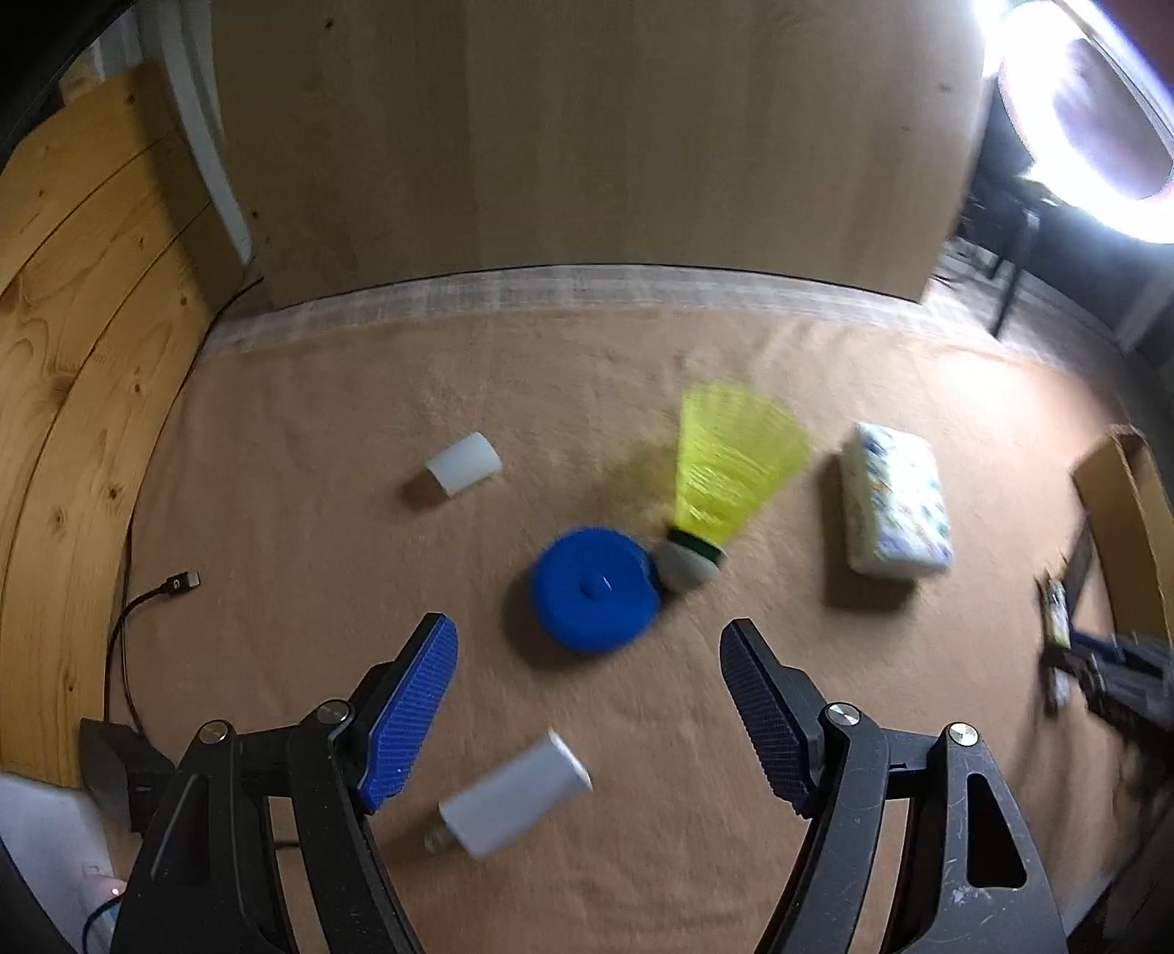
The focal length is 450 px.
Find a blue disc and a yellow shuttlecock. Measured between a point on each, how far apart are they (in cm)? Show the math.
Blue disc: at (595, 598), depth ≈ 17.6 cm
Yellow shuttlecock: at (725, 478), depth ≈ 17.3 cm
Difference across the image ≈ 7.0 cm
Depth difference = 17.6 - 17.3 = 0.3 cm
Total distance = √(difference across the image² + depth difference²) = √(7.0² + 0.3²) = 7.0 cm
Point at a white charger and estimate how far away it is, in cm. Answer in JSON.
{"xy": [515, 798], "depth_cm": 12.2}
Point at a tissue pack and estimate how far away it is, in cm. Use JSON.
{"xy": [895, 505], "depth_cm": 17.9}
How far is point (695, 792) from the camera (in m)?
0.15
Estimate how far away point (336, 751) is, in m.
0.06
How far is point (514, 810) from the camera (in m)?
0.12
